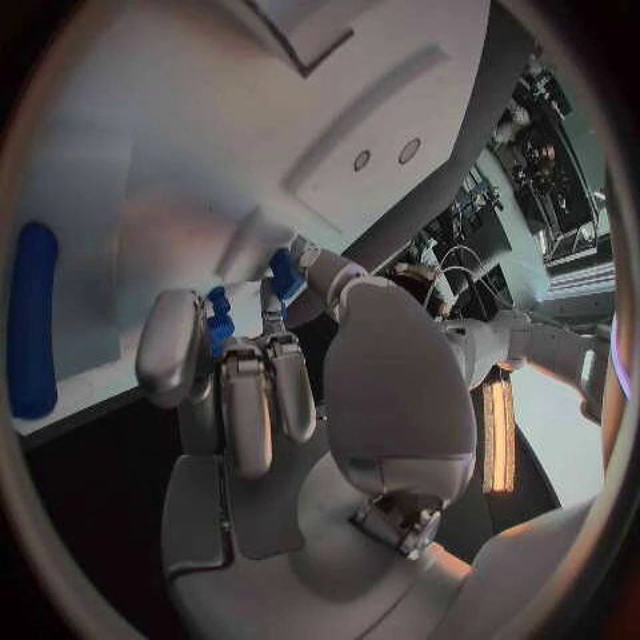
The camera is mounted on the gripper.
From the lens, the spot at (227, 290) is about 0.136 m away.
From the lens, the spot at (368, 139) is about 0.077 m away.
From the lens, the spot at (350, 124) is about 0.067 m away.
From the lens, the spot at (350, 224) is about 0.167 m away.
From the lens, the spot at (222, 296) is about 0.125 m away.
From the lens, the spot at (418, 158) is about 0.118 m away.
